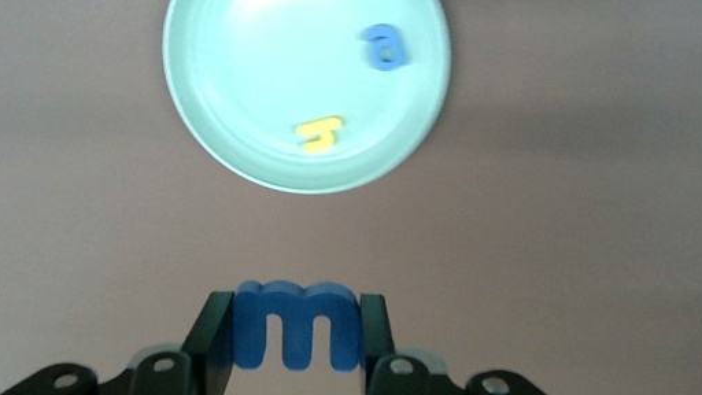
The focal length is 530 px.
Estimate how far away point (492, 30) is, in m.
0.374
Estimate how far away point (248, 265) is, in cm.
46.5
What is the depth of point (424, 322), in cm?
46.5
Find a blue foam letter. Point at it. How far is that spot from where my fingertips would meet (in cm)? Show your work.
Where the fingertips would meet: pixel (295, 338), depth ≈ 16.4 cm
Blue foam letter: pixel (287, 299), depth ≈ 15.0 cm
Forward = object depth − fingertip depth = 15.0 − 16.4 = -1.4 cm
Right of the fingertips ≈ -0.1 cm
Down from the fingertips ≈ -1.6 cm
Straight-line distance = √(forward² + right² + down²) = √((-1.4)² + (-0.1)² + (-1.6)²) = 2.1 cm
